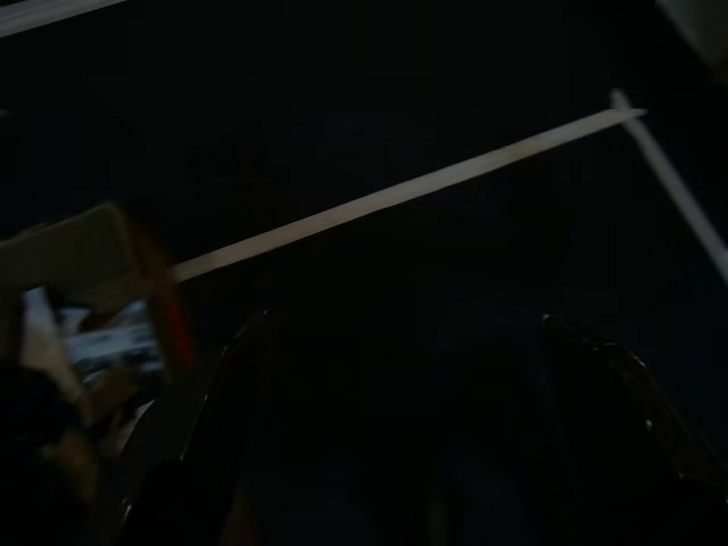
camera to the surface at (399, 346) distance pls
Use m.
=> 0.413 m.
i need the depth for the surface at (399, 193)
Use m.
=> 0.471 m.
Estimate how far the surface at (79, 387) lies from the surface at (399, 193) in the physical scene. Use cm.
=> 33.1 cm.
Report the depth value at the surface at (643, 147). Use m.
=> 0.478 m.
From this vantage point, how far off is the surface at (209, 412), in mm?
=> 73 mm.
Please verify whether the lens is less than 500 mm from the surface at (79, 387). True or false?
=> True.
